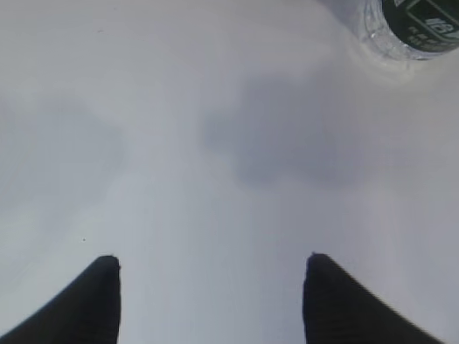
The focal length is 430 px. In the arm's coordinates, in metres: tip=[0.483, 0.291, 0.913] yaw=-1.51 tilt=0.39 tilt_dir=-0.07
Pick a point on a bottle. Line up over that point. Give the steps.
Bottle: pixel (419, 18)
Spot straight below the gripper: (196, 229)
Offset right in the picture ≈ 0.106 m
Offset up in the picture ≈ 0.111 m
Picture right, in the arm's axes = (cos(yaw), sin(yaw)) = (cos(-1.51), sin(-1.51)) = (0.061, -0.998)
Picture up, in the arm's axes = (-sin(yaw), cos(yaw)) = (0.998, 0.061)
Move = offset right · picture right + offset up · picture up = 0.106 · (0.061, -0.998) + 0.111 · (0.998, 0.061) = (0.117, -0.099) m
Goal = tip + move = (0.483, 0.291) + (0.117, -0.099) = (0.600, 0.192) m
Length of the move = √(0.117² + (-0.099)²) = 0.153 m
Lined up before moving (within 0.02 m)? 0.153 ≥ 0.02, so no
